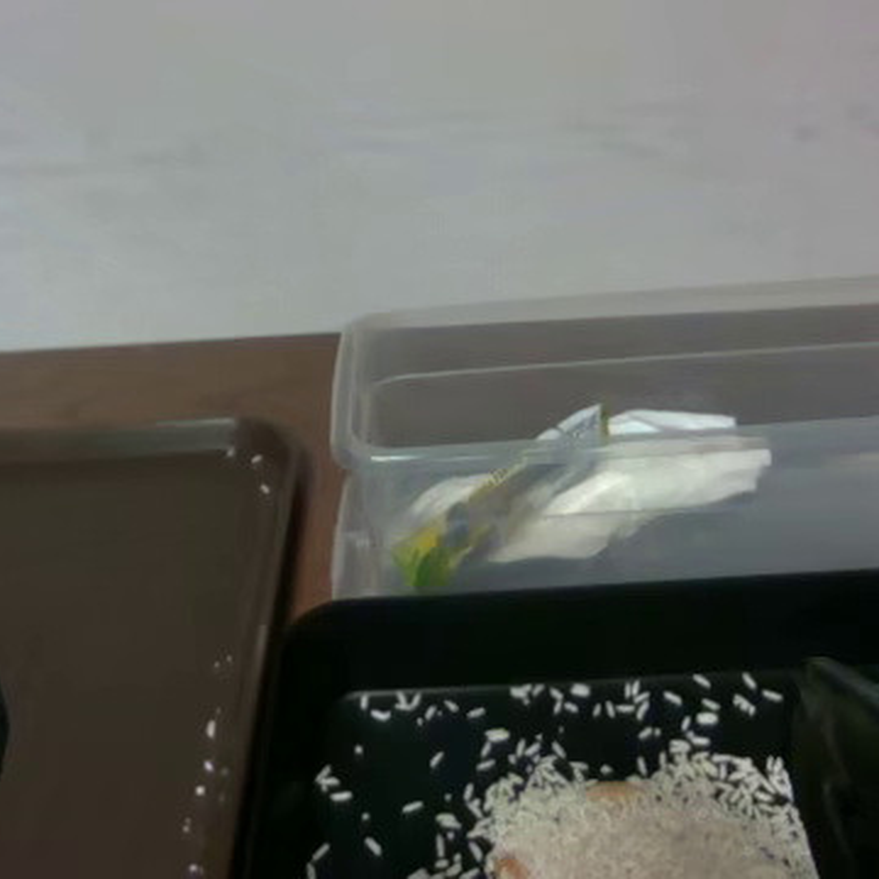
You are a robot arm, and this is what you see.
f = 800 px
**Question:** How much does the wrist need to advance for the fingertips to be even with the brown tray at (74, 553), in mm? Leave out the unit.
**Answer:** 262

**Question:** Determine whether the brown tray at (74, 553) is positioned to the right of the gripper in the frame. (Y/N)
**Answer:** N

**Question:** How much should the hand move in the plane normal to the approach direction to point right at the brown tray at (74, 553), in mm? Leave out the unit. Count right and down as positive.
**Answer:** [-156, 146]

